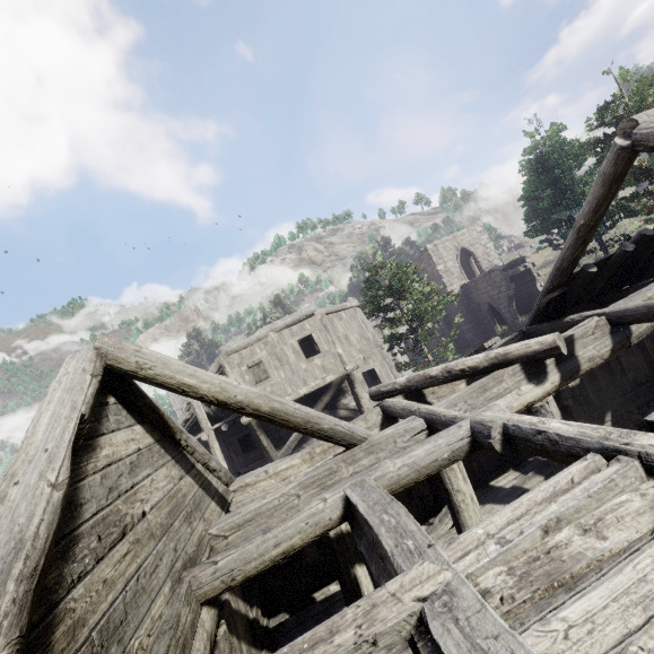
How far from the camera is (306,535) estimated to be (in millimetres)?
4519

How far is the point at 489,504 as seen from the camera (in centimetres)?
836

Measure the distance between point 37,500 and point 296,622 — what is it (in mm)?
7401

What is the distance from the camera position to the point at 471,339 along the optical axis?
1263 inches

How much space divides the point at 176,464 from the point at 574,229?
29.6 feet

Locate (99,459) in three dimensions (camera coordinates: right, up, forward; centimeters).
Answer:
(-246, -144, 390)

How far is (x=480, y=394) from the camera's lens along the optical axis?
271 inches

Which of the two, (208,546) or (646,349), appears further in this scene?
(646,349)

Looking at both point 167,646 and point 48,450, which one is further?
point 167,646

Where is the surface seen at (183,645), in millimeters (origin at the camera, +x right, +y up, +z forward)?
(-1406, -3127, 3507)

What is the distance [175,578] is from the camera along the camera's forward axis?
4.22 m

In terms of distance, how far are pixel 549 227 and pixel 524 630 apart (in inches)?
1029

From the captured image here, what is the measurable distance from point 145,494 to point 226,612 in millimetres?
2560

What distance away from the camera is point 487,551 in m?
2.60

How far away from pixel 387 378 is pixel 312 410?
1222 cm

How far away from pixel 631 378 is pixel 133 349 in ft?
41.8

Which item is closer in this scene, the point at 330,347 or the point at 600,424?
the point at 600,424

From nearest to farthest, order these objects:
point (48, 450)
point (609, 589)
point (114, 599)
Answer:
point (609, 589), point (48, 450), point (114, 599)

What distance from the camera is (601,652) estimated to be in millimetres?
1795

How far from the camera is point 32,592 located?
2121mm

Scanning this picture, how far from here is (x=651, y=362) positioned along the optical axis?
1054 cm

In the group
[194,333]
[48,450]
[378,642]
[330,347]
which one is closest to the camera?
[378,642]

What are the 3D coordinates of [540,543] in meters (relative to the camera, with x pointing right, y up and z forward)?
(1.53, -1.55, 2.56)
